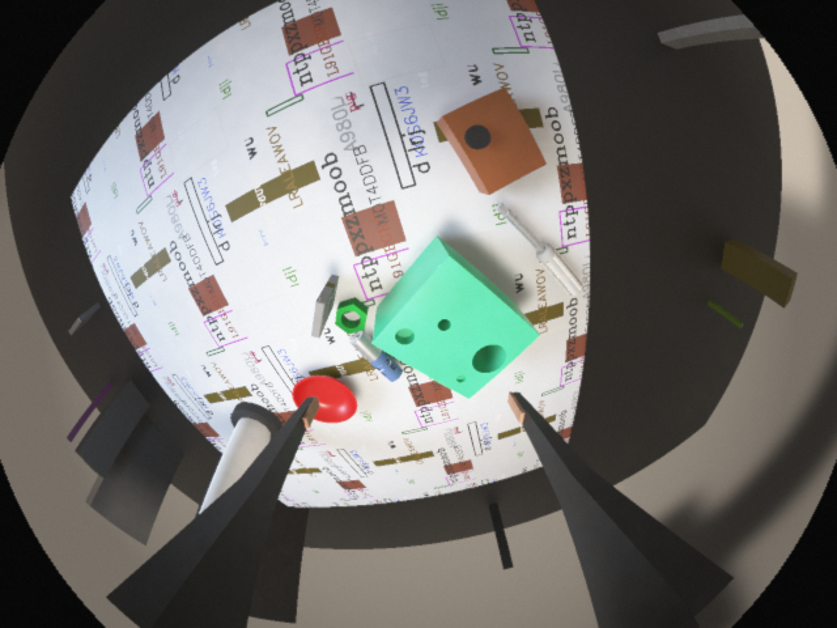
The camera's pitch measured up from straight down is 29 deg.
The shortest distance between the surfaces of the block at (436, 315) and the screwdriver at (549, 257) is 2 in.
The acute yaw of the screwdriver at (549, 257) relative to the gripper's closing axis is 39 deg.
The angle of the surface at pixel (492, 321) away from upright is 90 deg.
